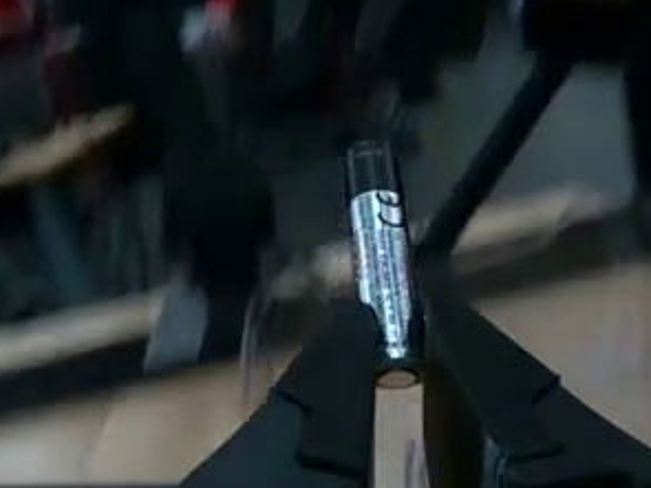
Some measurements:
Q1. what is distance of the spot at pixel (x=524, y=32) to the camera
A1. 23.3 centimetres

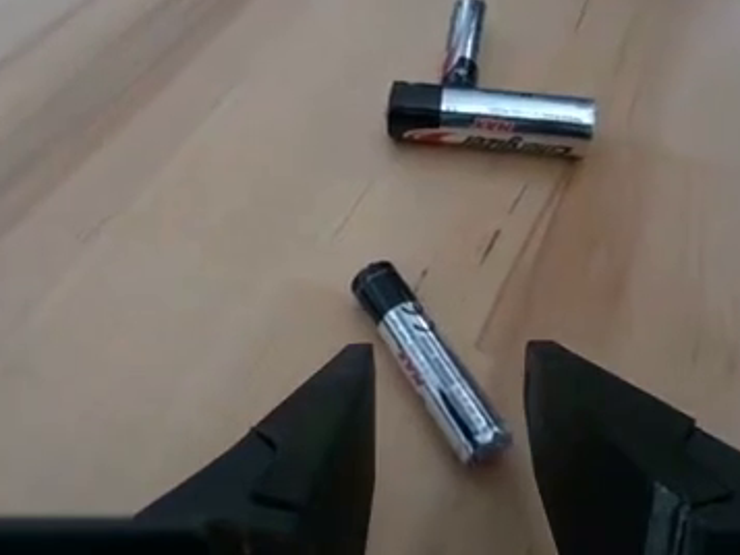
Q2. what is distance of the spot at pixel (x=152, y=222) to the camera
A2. 15.5 centimetres

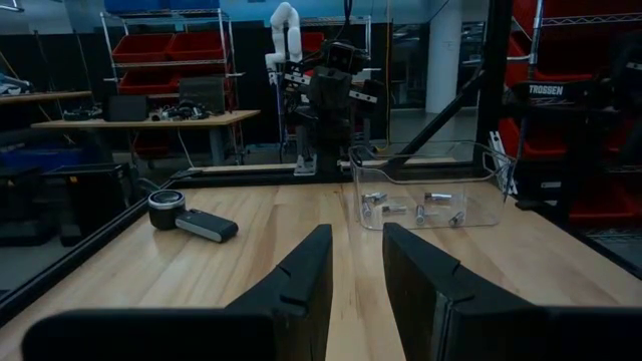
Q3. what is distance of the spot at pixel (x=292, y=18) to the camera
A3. 251.2 centimetres

